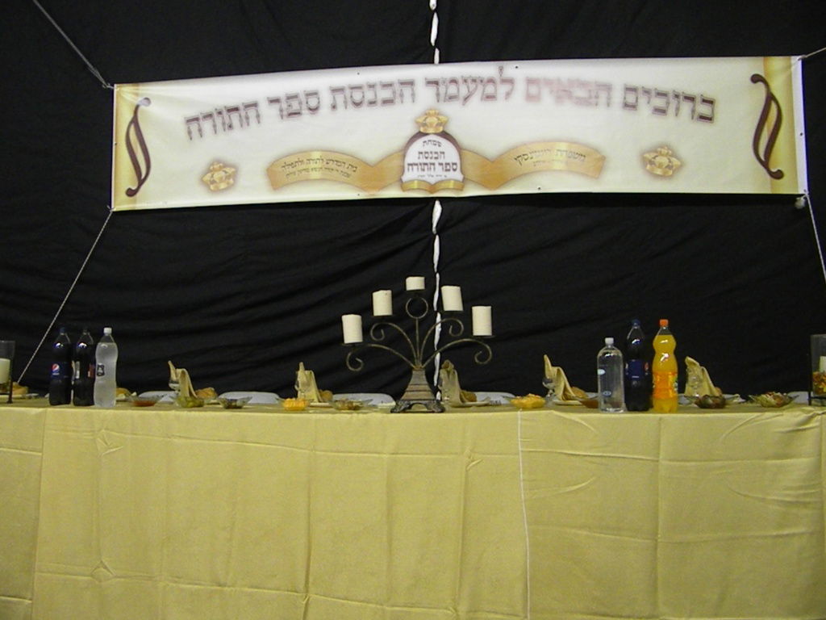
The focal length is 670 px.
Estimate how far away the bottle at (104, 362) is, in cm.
276.5
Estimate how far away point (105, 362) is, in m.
2.720
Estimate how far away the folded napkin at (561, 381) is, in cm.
272.0
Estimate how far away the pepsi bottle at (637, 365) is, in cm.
237.0
